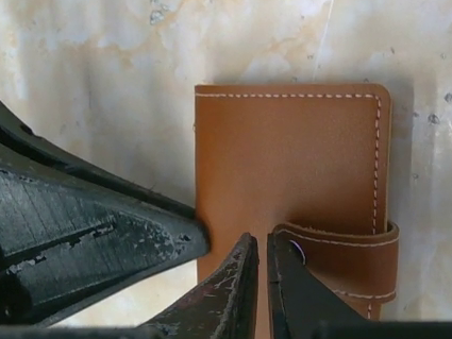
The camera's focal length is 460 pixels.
From where the picture was taken, the brown leather card holder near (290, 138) is about 15.0 cm away.
I need to move sideways to line up with the brown leather card holder, and the move is 0.9 cm to the right.
